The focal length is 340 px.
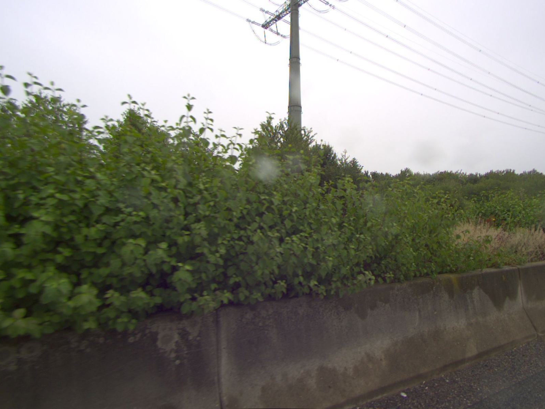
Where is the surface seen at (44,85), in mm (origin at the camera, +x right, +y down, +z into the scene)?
(-1390, -697, 2077)

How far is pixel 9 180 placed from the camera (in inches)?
77.4

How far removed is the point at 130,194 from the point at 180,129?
581 millimetres

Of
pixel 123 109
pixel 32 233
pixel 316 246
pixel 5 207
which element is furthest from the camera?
pixel 316 246

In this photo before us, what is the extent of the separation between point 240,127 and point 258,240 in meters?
0.78

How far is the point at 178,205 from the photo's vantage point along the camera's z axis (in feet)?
7.85

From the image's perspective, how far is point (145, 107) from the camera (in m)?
2.47

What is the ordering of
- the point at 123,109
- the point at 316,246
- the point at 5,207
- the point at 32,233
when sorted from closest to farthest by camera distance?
the point at 32,233
the point at 5,207
the point at 123,109
the point at 316,246

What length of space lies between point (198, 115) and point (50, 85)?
0.95m

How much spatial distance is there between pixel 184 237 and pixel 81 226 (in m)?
0.61

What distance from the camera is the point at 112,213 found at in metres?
1.91

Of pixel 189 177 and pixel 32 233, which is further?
pixel 189 177

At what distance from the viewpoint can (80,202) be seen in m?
1.94

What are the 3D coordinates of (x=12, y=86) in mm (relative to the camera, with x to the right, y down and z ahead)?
(-1476, -642, 1936)

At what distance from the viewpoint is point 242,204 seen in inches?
98.5

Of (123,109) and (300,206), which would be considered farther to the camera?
(300,206)

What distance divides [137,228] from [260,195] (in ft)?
3.06

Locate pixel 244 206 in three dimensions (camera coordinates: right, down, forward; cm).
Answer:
(-20, 1, 245)

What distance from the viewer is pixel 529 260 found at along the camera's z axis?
452 centimetres

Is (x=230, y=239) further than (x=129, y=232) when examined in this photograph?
Yes

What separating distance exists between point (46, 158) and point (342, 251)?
233cm

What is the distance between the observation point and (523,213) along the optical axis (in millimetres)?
6355

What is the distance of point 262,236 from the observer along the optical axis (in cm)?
256
